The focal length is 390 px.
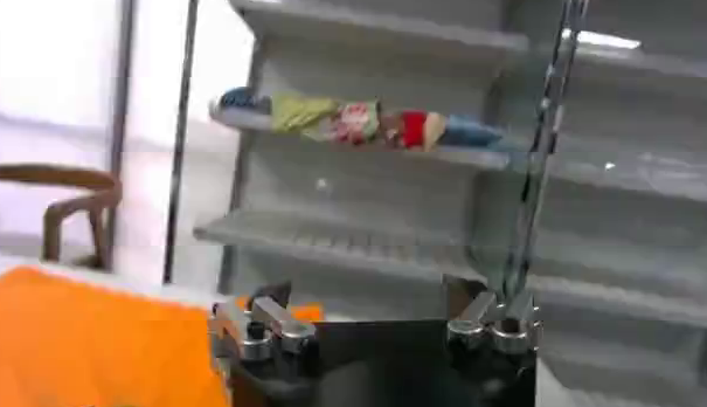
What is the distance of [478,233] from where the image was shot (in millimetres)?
1365

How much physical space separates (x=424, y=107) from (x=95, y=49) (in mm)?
1542

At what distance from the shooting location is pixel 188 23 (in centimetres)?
102.7

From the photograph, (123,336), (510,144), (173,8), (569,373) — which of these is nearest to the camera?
(123,336)

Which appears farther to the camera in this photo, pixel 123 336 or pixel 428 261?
pixel 428 261

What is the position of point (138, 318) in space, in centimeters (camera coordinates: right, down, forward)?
(-26.5, 14.2, 47.8)

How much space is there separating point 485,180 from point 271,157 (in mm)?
824

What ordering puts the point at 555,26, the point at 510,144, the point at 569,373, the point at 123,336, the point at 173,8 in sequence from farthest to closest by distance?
the point at 173,8
the point at 569,373
the point at 510,144
the point at 555,26
the point at 123,336

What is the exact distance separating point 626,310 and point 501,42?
0.87m

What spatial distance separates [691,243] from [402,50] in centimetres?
128.6

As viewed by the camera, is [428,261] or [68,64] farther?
[68,64]

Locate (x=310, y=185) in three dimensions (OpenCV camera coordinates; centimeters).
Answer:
(-17.1, -7.1, 154.5)

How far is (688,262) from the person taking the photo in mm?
1416

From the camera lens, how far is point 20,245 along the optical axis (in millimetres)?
1477

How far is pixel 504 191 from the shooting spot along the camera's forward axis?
1.17 meters

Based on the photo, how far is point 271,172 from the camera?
1.56 metres

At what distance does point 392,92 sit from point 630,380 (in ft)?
4.52

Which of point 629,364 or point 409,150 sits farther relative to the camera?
point 629,364

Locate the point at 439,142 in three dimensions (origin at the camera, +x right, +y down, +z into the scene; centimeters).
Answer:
(25.6, -18.1, 114.2)

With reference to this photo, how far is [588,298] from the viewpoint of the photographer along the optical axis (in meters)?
1.13

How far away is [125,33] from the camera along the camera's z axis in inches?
69.18

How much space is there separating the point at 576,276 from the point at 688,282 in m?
0.54

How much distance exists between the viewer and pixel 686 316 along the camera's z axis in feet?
3.68
